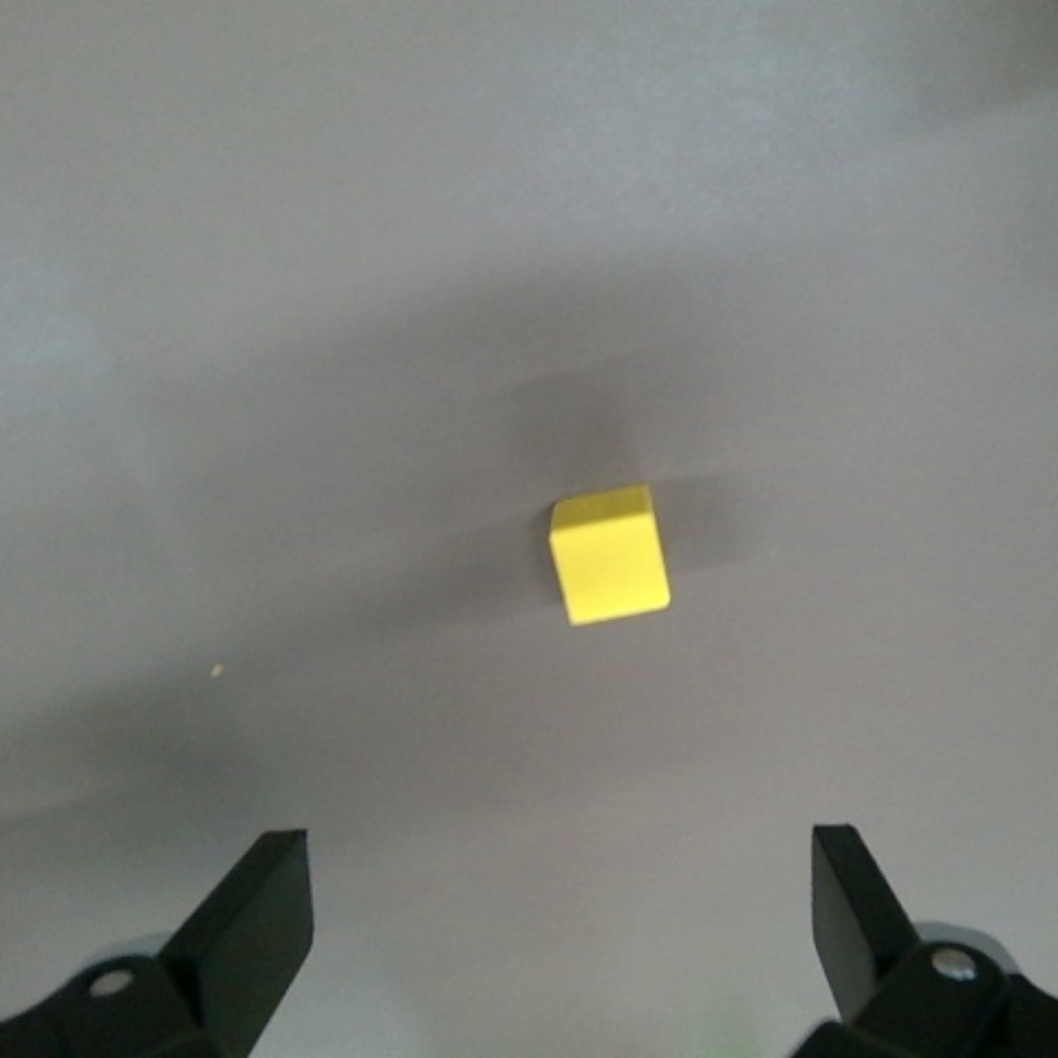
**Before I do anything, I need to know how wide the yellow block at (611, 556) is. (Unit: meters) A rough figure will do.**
0.05 m

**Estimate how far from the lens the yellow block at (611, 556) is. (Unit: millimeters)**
406 mm

